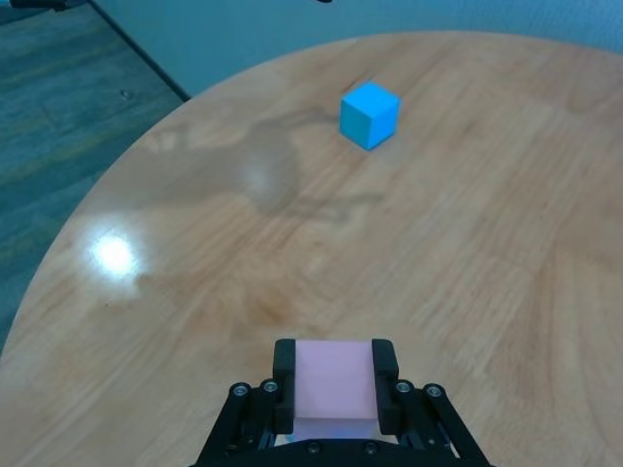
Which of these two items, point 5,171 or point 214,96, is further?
point 5,171

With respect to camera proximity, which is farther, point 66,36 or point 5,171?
point 66,36

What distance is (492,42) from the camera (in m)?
0.421

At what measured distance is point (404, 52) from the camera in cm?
40.9

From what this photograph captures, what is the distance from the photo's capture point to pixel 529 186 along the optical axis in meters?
0.310

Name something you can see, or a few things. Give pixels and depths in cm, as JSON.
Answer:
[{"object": "pink block", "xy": [334, 384], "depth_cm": 15.4}]

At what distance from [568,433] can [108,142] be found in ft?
5.053

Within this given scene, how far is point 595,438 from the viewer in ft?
0.695

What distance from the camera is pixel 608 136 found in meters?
0.342

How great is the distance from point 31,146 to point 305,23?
1133 millimetres

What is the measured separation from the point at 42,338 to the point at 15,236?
3.995 ft

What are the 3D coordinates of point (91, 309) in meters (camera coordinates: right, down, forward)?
(-0.125, 0.043, 0.251)

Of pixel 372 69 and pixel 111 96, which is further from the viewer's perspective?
pixel 111 96

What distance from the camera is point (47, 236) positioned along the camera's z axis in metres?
1.244

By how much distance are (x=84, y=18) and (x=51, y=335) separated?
2.146 m

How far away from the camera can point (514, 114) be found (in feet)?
1.175

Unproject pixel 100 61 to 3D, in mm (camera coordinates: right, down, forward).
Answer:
(-830, -675, 1742)

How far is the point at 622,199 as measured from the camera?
11.95 inches
